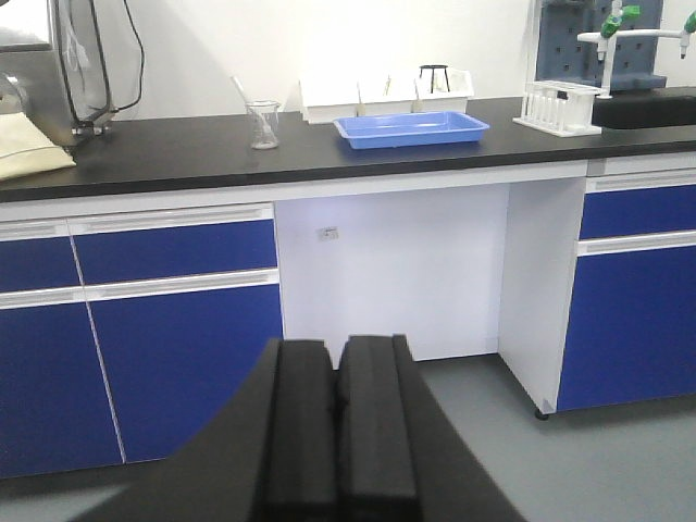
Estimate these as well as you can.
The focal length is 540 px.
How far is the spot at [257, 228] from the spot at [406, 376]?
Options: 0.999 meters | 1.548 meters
0.999 meters

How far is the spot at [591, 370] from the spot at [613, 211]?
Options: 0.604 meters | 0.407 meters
0.407 meters

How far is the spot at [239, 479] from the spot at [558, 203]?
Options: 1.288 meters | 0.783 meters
1.288 meters

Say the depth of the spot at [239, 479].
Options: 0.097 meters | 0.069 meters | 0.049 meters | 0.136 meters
0.069 meters

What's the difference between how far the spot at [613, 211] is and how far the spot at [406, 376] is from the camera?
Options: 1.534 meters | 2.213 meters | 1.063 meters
1.063 meters

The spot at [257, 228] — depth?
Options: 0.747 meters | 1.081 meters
1.081 meters

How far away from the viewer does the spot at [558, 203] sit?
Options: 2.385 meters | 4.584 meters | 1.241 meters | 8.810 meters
1.241 meters

